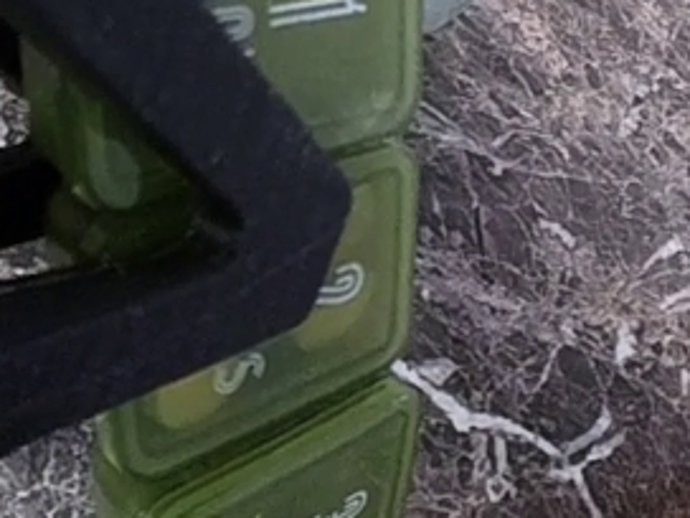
Q1. Let me know the depth of the spot at pixel (521, 443).
A1. approximately 10.8 in

Q2. Tell me how far into the scene the spot at pixel (206, 267) sits, measured from the camera.
A2. approximately 2.7 in

Q3. dist the spot at pixel (265, 173) to the spot at pixel (521, 443)?
A3. approximately 8.9 in

Q4. Q: distance between the spot at pixel (506, 245) and the spot at pixel (511, 222)?
A4. approximately 0.3 in

Q5. Which sits further from the lens, the spot at pixel (265, 173) or the spot at pixel (544, 448)?
A5. the spot at pixel (544, 448)

Q6. i need the depth for the spot at pixel (437, 57)
A6. approximately 11.7 in

